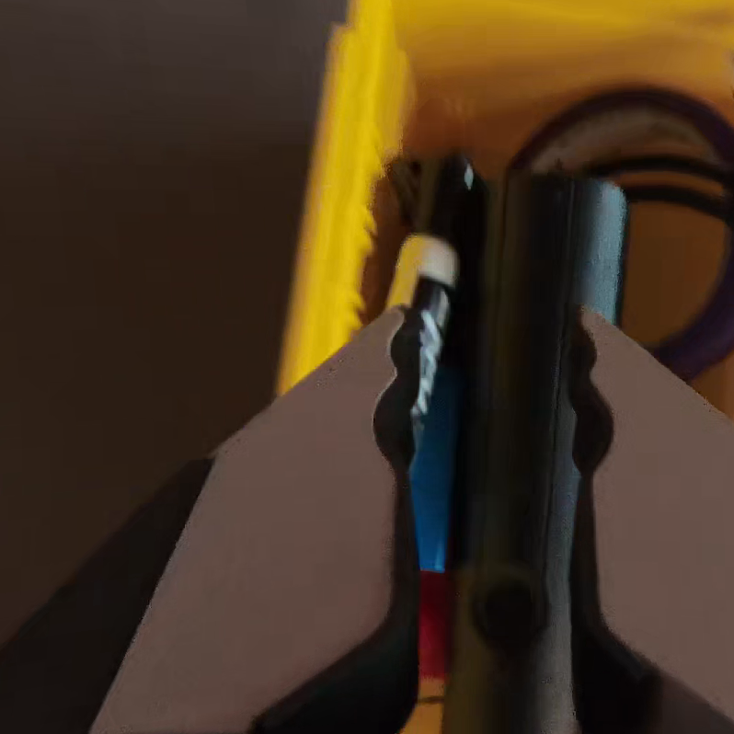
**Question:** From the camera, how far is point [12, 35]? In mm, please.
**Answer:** 312 mm.

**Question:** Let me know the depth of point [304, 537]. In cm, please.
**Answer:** 8.5 cm.

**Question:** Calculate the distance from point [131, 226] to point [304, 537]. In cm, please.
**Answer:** 23.6 cm.

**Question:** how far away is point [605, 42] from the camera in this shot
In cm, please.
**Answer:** 21.3 cm.

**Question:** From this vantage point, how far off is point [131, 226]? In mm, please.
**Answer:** 297 mm.

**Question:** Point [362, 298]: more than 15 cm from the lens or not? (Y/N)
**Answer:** Y.

